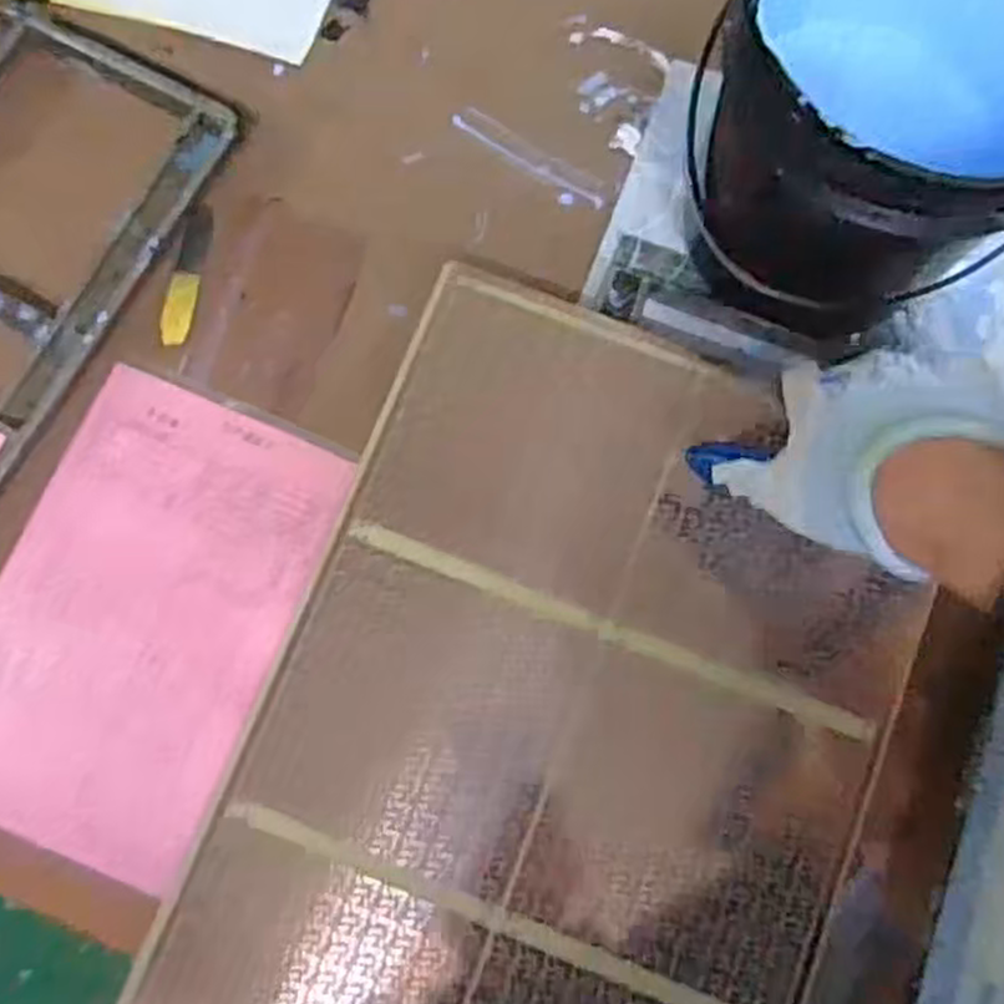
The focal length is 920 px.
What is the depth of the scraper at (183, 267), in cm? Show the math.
Edge pixels: (200, 204), (170, 350)
Real span ≈ 10.1 cm
Span in the image = √((200 − 170)² + (350 − 204)²) = 149 px
Depth = focal length × real span ÷ span in the image = 920 × 10.1 ÷ 149 = 62.4 cm
